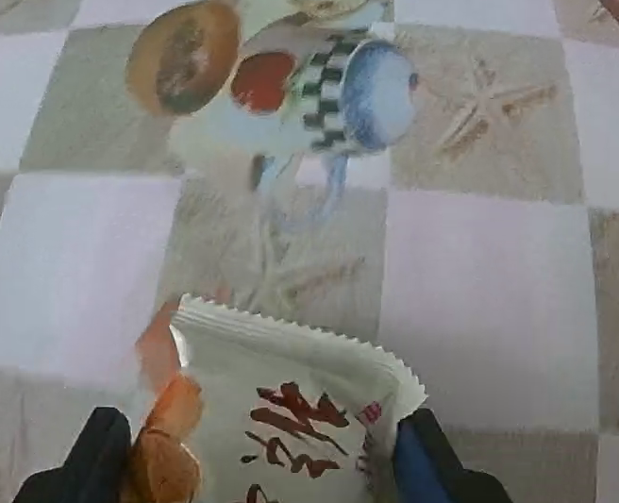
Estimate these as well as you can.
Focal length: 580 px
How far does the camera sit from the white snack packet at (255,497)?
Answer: 10.2cm.
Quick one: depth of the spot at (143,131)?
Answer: About 17.5cm from the camera.
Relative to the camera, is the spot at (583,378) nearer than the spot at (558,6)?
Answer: Yes
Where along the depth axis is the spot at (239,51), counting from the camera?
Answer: 18.6cm.
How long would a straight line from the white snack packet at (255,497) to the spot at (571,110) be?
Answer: roughly 14.7cm
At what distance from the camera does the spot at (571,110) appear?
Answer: 16.9cm.
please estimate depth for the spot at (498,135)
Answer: Looks like 16.7cm.
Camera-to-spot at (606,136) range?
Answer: Depth: 16.4cm.
